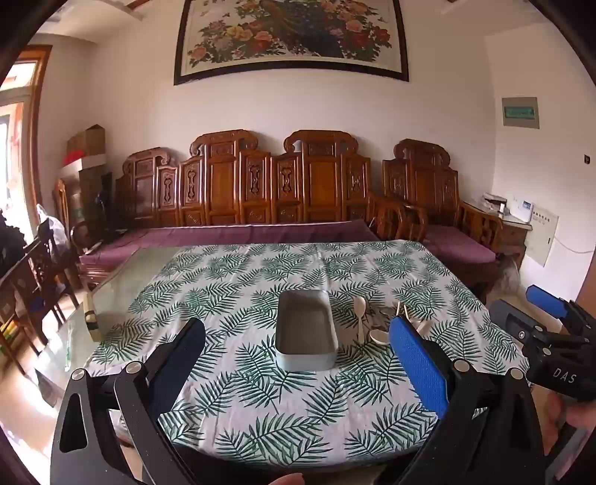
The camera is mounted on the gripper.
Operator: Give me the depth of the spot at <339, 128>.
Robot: Around 1.44 metres.
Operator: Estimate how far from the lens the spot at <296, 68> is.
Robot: Around 1.25 metres.
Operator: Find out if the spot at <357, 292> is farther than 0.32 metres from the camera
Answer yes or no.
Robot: Yes
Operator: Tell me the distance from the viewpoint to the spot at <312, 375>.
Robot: Estimated at 0.40 metres.
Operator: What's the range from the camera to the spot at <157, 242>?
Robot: About 1.28 metres from the camera.
